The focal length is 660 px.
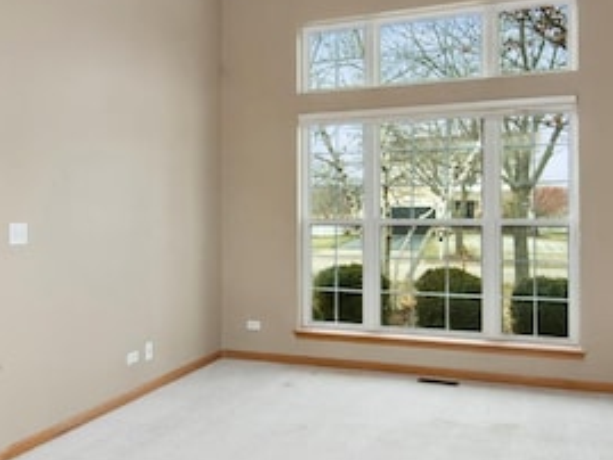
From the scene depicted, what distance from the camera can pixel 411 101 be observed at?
516 cm

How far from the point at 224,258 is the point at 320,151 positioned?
4.08 ft

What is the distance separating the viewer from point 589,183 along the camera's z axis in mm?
4756

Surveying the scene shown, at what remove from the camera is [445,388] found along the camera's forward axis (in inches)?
191

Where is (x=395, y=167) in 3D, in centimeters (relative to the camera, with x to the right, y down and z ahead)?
(71, -52, 534)

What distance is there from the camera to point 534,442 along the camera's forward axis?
3770mm

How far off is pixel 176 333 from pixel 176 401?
71cm

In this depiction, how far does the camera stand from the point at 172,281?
4959 mm

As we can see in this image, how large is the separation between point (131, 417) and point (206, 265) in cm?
165

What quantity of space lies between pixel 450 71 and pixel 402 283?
5.61 feet

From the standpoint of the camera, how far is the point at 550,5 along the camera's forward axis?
4.88 meters

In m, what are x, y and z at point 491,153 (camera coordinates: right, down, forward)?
(1.38, -0.59, 5.04)

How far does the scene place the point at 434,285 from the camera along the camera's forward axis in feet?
17.3

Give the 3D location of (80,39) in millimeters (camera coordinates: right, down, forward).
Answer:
(-1379, -1163, 3875)

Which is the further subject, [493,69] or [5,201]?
[493,69]

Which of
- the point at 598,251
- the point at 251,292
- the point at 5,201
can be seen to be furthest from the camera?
the point at 251,292

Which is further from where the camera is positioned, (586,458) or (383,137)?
(383,137)

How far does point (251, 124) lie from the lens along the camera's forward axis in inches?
220

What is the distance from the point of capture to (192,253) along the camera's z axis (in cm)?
525

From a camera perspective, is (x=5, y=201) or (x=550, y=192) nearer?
(x=5, y=201)

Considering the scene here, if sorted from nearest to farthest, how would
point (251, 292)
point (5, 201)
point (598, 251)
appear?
point (5, 201) → point (598, 251) → point (251, 292)

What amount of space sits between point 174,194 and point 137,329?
1.07 meters

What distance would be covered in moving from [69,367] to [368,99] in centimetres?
302
